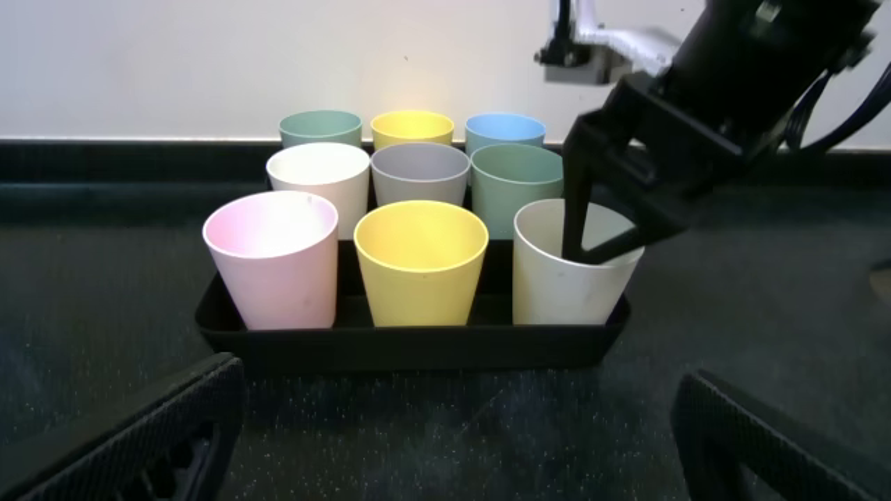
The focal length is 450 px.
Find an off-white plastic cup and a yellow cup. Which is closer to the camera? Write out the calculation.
Off-white plastic cup: at (567, 292), depth ≈ 25.3 cm
Yellow cup: at (422, 237), depth ≈ 28.9 cm
Comparison: 25.3 < 28.9
Closer: off-white plastic cup
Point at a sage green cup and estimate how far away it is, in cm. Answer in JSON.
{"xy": [518, 169], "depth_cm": 37.7}
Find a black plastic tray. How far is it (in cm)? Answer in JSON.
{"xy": [354, 347], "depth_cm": 26.6}
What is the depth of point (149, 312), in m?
0.323
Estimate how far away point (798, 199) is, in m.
0.520
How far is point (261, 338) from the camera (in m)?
0.256
